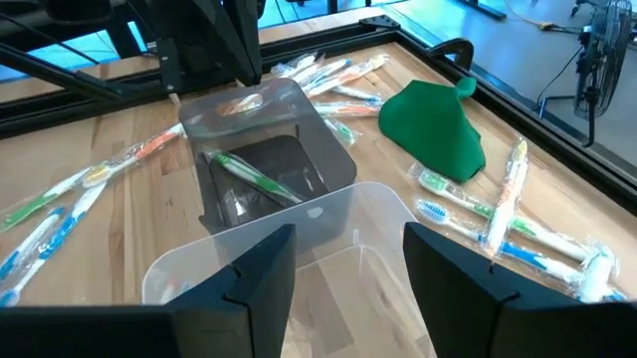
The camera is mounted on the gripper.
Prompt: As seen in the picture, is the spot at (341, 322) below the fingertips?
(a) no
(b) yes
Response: (b)

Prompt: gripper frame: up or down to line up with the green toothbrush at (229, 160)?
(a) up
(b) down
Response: (b)

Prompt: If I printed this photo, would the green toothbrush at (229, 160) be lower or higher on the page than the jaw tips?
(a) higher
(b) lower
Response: (a)

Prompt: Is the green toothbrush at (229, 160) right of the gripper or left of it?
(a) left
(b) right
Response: (a)

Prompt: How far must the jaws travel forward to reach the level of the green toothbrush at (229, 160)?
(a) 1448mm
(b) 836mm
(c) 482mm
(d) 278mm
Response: (d)

